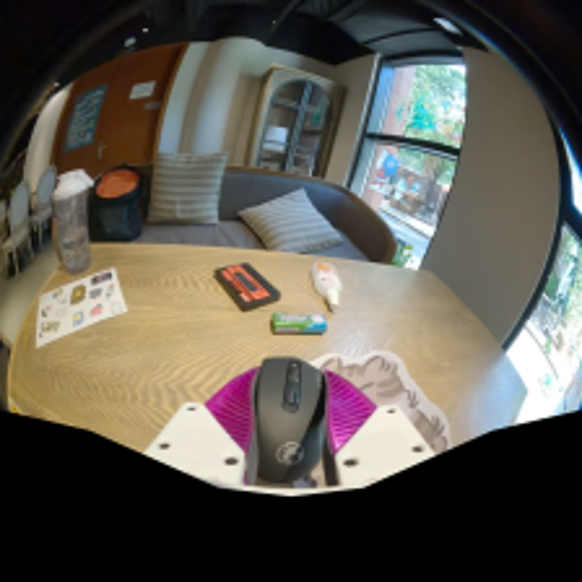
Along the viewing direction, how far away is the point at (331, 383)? The camera is 12.9 centimetres from the point at (331, 383).
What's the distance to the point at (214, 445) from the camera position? Around 7.2 centimetres.
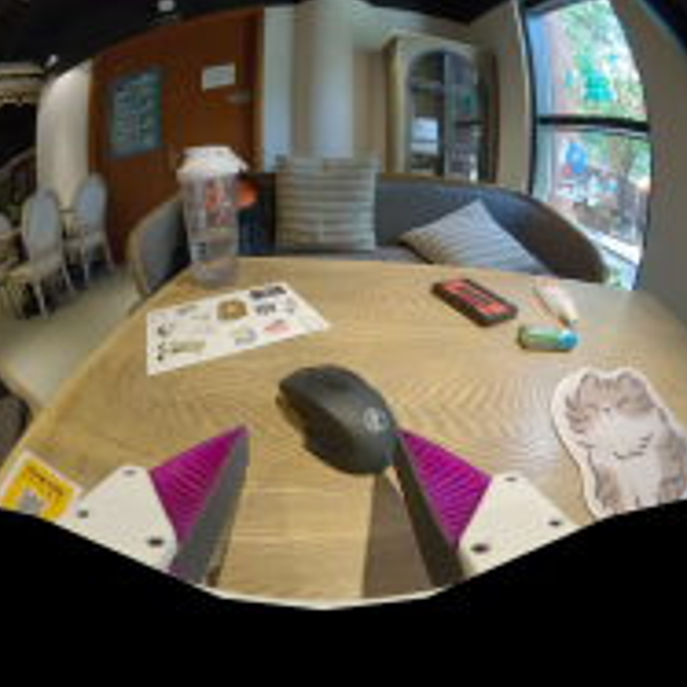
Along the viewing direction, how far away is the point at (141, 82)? The camera is 171.3 centimetres from the point at (141, 82).
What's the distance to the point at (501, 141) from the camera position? Around 186.8 centimetres.
